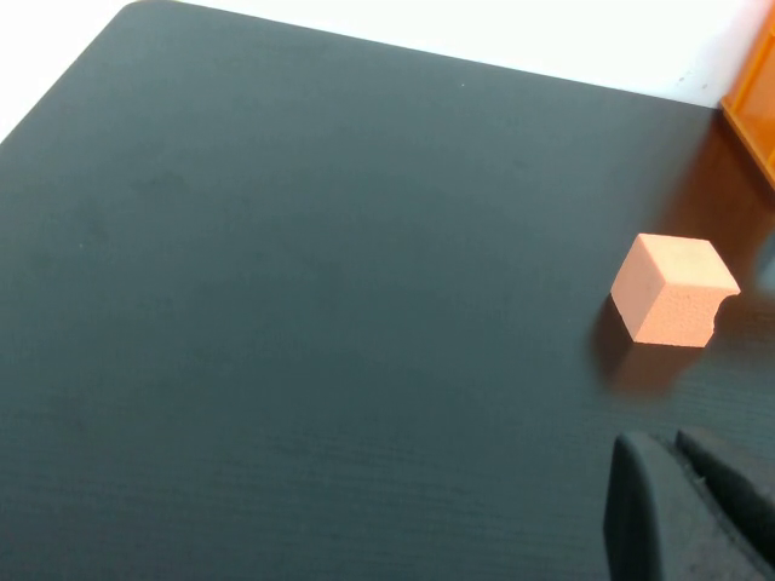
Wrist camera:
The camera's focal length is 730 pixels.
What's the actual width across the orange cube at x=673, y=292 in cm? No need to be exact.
5

